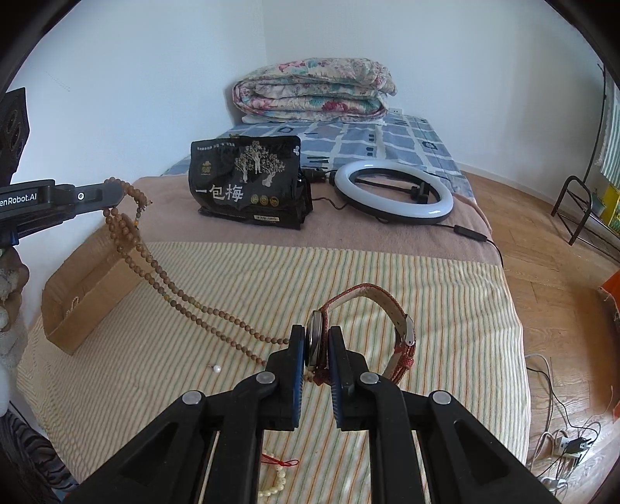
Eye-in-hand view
Prompt: I'm checking: the surface at (307, 461) further than 30 cm from the camera? (Y/N)
Response: N

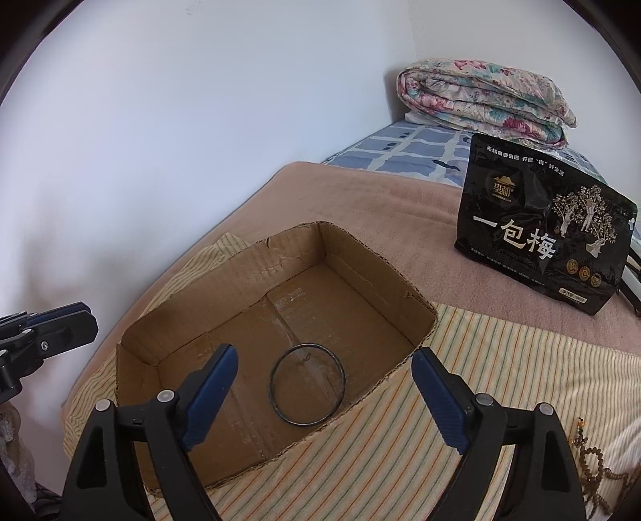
Prompt: I'm checking: the surface at (221, 322) further than 20 cm from the camera? (Y/N)
Response: Y

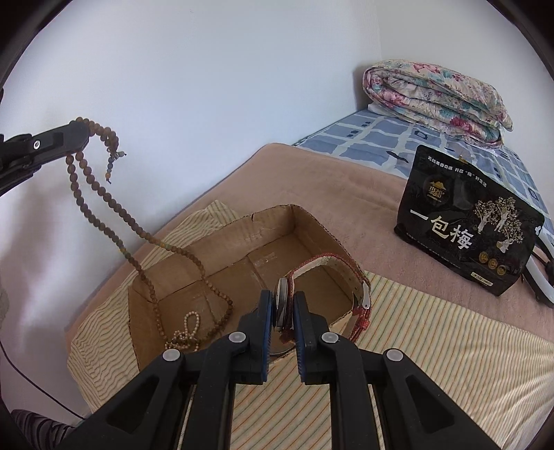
Prompt: I'm checking: the surface at (449, 311) further than 10 cm from the camera? (Y/N)
Response: Y

